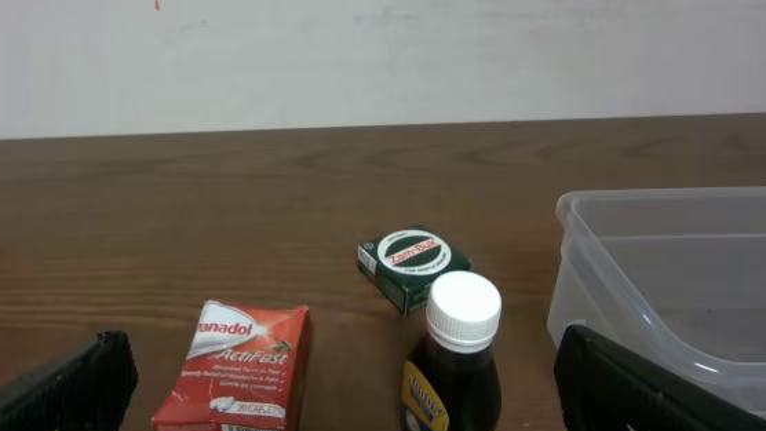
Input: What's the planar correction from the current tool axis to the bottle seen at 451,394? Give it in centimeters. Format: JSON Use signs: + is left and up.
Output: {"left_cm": -5.3, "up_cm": -9.5}
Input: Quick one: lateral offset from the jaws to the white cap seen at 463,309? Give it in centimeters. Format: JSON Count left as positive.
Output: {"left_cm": -5.3}
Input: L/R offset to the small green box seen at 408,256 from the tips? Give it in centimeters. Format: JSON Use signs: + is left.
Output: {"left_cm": -5.7}
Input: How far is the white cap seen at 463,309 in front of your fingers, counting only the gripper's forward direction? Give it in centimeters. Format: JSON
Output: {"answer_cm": 7.2}
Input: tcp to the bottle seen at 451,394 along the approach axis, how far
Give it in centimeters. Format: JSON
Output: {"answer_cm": 6.8}
